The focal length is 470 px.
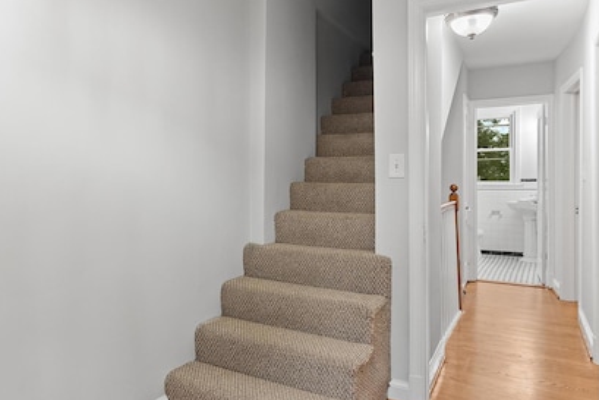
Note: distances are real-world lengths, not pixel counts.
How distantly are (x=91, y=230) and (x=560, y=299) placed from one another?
14.9 feet

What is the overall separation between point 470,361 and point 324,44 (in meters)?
2.57

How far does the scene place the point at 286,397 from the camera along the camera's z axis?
212 centimetres

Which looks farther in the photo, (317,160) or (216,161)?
(317,160)

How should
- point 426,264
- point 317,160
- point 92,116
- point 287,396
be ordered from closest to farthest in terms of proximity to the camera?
1. point 92,116
2. point 287,396
3. point 426,264
4. point 317,160

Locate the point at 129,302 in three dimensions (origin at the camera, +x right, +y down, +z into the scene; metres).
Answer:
(-0.75, 0.45, 2.03)

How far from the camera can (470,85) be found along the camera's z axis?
5.68 meters

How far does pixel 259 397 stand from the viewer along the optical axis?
6.91 ft

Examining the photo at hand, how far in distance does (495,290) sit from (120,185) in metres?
4.44

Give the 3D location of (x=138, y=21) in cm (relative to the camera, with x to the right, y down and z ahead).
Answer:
(-72, -80, 202)

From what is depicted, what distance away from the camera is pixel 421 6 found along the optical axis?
8.00ft

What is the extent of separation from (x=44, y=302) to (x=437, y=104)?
2.41 meters

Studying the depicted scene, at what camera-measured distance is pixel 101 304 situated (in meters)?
1.89

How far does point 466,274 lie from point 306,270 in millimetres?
3398

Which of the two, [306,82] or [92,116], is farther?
[306,82]

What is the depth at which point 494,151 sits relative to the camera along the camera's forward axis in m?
7.63

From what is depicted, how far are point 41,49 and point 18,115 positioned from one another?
264mm

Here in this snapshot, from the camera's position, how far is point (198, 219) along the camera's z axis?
2.45 metres

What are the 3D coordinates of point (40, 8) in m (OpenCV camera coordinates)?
(-0.93, -0.69, 1.58)

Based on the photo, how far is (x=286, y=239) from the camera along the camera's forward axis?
2.98 meters

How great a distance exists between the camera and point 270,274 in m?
2.77

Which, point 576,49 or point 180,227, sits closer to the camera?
point 180,227

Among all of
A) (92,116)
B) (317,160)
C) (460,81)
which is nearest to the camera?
(92,116)
